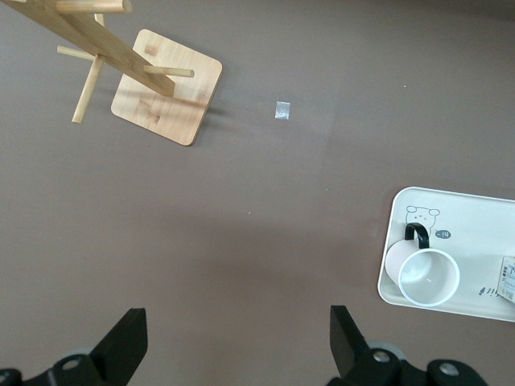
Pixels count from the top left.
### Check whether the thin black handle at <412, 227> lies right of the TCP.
Yes

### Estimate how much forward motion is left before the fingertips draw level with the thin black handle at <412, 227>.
35.7 centimeters

